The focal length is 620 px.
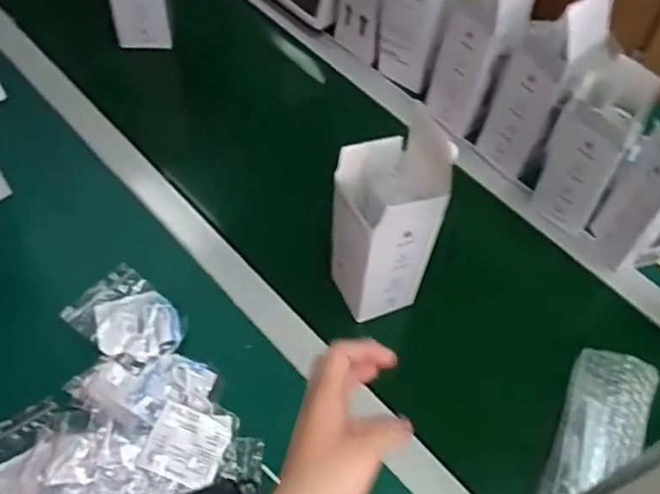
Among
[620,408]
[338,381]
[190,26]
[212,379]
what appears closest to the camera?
[338,381]

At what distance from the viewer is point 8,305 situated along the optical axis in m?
0.744

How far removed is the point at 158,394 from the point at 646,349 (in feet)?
1.790

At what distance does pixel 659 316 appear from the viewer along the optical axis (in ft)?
2.276

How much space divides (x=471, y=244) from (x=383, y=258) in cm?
26.2

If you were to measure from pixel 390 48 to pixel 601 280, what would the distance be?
416mm

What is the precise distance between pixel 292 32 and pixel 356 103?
0.164 meters

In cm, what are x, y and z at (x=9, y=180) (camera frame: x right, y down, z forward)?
(-37.0, -7.6, 74.4)

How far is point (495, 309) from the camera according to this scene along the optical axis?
80.0cm

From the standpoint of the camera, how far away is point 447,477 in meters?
0.603

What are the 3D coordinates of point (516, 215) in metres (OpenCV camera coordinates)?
(0.242, -0.041, 0.805)

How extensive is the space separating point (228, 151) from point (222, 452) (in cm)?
71.7

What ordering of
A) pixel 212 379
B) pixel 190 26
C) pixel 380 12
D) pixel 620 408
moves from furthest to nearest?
pixel 190 26
pixel 380 12
pixel 212 379
pixel 620 408

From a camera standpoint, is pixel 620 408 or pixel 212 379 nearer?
pixel 620 408

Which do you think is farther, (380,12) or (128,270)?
(380,12)

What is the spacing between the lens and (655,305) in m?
0.701

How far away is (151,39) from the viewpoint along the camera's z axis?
89.4 cm

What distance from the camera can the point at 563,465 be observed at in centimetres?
55.6

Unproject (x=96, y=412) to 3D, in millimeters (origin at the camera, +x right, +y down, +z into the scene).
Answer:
(-219, 156, 590)

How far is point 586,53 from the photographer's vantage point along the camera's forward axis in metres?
0.672

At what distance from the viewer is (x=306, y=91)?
1116 mm

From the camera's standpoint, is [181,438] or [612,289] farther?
[612,289]

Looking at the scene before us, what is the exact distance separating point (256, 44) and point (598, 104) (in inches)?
26.52
